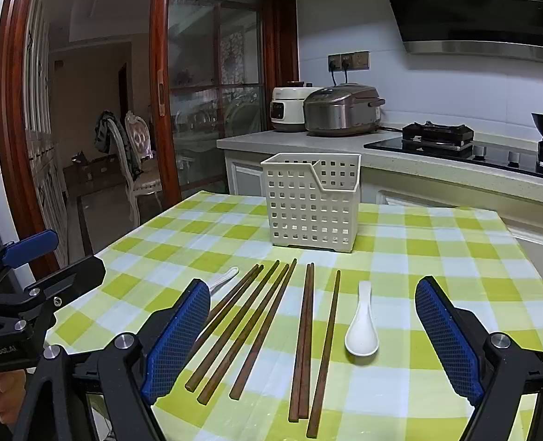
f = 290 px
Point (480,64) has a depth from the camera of 31.5 inches.
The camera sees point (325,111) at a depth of 41.5 inches.
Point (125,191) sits 154.3 inches from the camera.
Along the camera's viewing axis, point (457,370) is 2.7 inches out.
